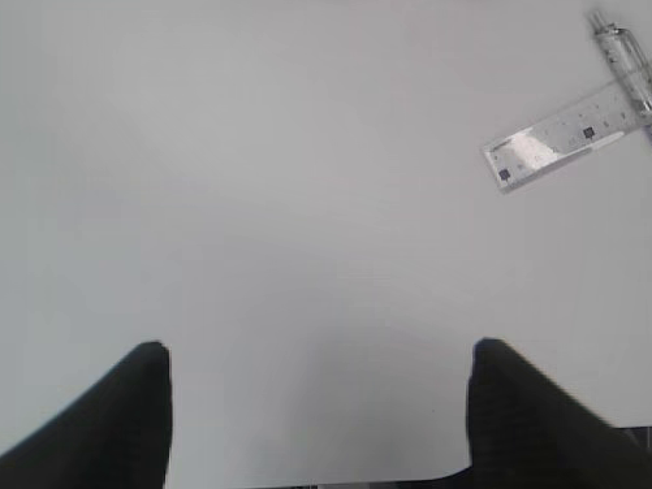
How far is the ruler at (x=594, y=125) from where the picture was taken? 35.5 cm.
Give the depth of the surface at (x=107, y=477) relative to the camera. 8.8 cm.
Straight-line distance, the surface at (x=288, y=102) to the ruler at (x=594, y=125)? 16.8 cm.
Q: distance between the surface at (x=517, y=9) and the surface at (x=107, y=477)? 33.5 cm.
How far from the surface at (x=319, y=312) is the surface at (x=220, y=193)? 8.6 cm.
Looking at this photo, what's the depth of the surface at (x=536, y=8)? 35.1 cm.
